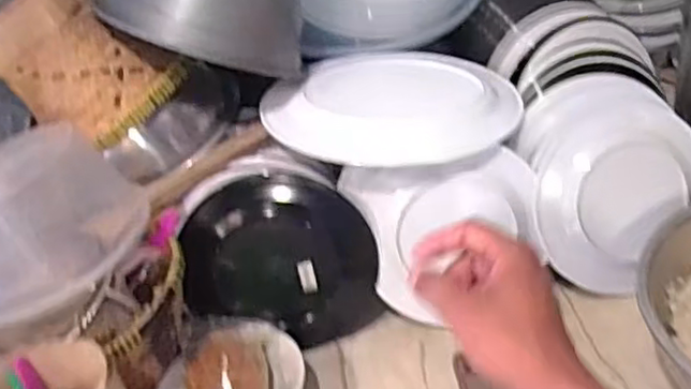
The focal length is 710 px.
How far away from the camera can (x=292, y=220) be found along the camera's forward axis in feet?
2.674

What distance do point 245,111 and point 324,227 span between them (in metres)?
0.185

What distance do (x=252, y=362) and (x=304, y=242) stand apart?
0.460 ft

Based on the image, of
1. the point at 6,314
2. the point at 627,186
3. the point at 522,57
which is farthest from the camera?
the point at 522,57

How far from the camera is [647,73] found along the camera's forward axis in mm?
864

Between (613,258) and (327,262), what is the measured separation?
32.2cm

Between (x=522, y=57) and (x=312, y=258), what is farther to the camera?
(x=522, y=57)

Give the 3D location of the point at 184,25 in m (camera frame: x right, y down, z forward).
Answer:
(-0.164, -0.175, 0.761)

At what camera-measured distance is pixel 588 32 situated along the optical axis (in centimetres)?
88.0

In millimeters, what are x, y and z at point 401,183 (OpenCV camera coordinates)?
(64, -12, 794)

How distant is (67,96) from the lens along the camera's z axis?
784 millimetres

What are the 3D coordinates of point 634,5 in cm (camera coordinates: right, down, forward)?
(44.4, -29.0, 104.7)

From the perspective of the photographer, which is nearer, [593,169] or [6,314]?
[6,314]

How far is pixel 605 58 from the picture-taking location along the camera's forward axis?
33.92 inches

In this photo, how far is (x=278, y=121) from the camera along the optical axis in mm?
808

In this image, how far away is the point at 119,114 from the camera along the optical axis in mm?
777

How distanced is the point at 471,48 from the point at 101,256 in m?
0.561

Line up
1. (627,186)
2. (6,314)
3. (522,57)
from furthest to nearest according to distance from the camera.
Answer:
1. (522,57)
2. (627,186)
3. (6,314)

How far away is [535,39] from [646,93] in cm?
18.0

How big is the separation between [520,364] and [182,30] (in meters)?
0.524

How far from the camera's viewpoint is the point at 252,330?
813 mm

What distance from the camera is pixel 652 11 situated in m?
1.047
